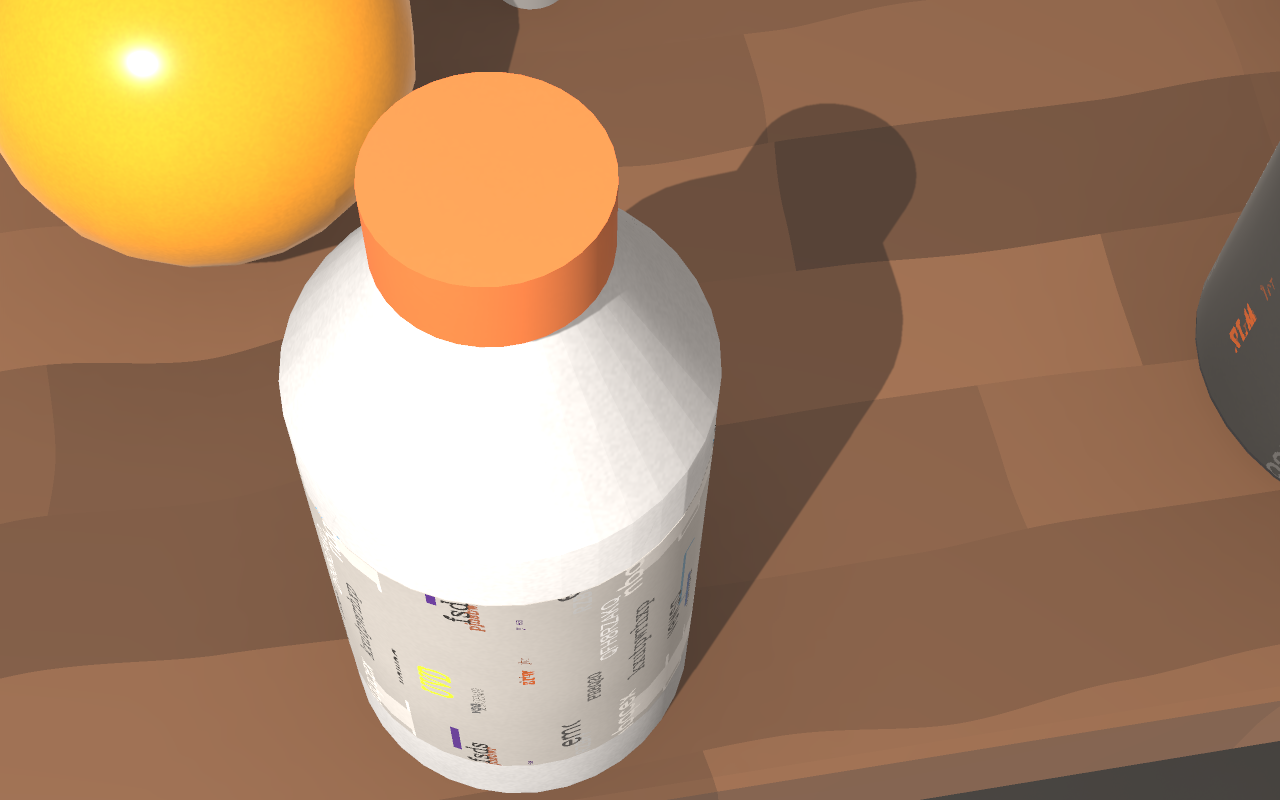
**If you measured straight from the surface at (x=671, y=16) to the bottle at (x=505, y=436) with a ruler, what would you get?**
198 millimetres

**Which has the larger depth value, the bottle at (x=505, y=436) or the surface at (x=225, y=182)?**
the surface at (x=225, y=182)

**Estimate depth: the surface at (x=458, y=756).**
309 millimetres

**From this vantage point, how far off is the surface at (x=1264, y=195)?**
329 millimetres

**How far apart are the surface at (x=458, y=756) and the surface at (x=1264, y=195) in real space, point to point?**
168 millimetres

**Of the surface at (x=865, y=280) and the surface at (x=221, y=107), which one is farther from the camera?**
the surface at (x=865, y=280)

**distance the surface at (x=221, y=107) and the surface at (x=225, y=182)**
14 millimetres

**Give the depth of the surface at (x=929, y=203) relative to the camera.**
383 millimetres

